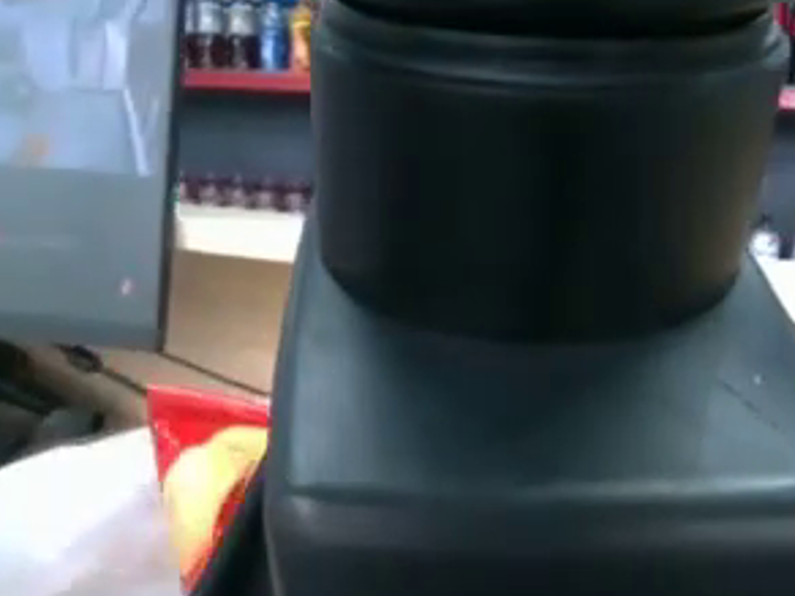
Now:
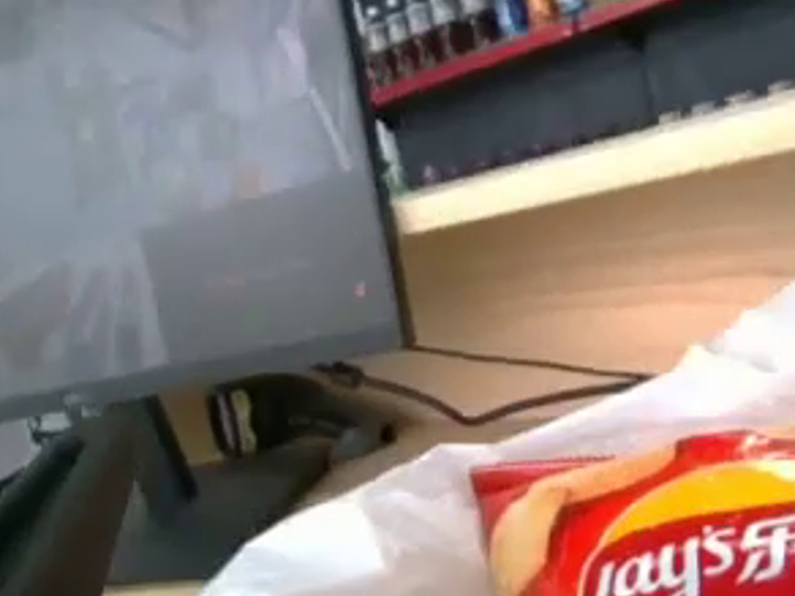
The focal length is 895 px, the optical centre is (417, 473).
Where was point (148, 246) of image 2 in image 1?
out of view
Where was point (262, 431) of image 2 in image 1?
out of view
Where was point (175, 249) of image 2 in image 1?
out of view
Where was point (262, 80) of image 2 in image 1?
[76, 60]
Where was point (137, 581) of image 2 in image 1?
out of view
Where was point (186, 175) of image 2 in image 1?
out of view
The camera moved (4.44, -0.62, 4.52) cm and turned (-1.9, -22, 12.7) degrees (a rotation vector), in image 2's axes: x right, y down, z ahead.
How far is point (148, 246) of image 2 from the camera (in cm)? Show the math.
Same point in image 1: out of view, so can't triangulate
Depth by eye ≈ 55.4 cm
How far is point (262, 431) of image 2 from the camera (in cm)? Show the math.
Same point in image 1: out of view, so can't triangulate
Depth by eye ≈ 72.8 cm
